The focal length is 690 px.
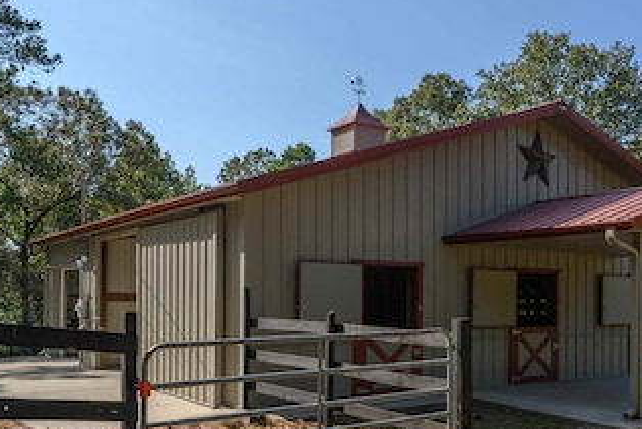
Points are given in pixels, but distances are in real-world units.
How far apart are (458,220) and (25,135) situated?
758 inches

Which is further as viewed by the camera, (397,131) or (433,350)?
(397,131)

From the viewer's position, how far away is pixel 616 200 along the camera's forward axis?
9680 mm

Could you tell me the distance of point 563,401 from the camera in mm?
9501

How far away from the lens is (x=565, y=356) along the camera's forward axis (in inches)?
473

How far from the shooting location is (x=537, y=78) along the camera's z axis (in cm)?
3442

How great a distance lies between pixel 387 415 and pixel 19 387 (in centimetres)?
793

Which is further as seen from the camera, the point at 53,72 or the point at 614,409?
the point at 53,72

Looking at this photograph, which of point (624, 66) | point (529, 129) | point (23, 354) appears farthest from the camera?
point (624, 66)

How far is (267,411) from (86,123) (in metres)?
26.8

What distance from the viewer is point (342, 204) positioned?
32.3ft

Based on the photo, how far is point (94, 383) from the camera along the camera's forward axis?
39.3 ft

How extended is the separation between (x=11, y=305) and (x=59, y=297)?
59.4 feet

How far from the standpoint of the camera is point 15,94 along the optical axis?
26.7 metres

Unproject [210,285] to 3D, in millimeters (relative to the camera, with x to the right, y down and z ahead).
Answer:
(-1467, 977, 9421)

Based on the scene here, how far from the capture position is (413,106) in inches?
1536

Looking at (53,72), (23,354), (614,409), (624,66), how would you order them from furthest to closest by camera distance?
(624,66), (53,72), (23,354), (614,409)

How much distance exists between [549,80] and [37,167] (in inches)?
926

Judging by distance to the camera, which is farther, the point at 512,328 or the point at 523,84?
the point at 523,84

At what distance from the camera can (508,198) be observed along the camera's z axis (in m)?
11.8

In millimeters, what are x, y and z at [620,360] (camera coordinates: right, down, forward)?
(5915, 2866, 12822)

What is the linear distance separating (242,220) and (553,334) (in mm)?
6263

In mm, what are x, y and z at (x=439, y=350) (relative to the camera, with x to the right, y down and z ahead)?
(2010, 2290, 11269)
